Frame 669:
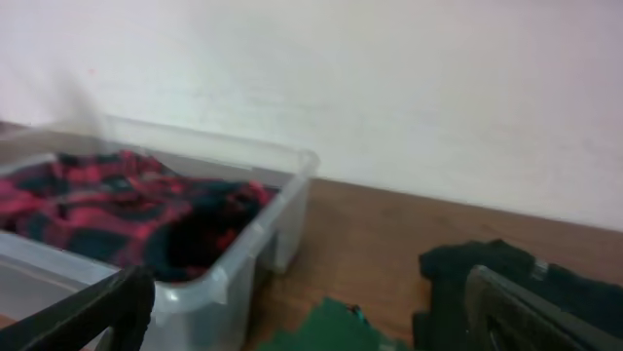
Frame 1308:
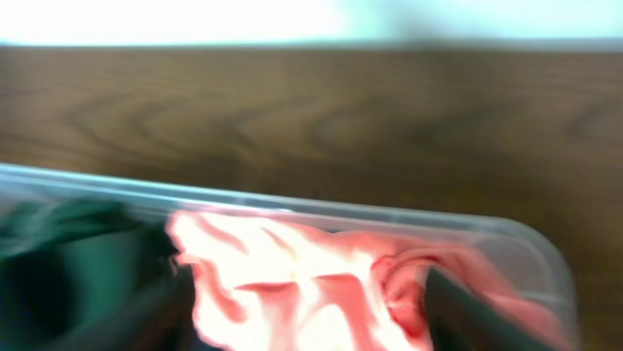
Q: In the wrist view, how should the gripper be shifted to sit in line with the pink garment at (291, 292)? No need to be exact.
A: Left: 0 inches; down: 2 inches.
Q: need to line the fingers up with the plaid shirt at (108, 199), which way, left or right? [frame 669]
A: Left.
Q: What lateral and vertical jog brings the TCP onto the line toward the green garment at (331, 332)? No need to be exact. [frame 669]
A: Right: 1 inch; down: 6 inches.
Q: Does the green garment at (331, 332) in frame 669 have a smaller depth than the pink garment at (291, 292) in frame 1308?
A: No.
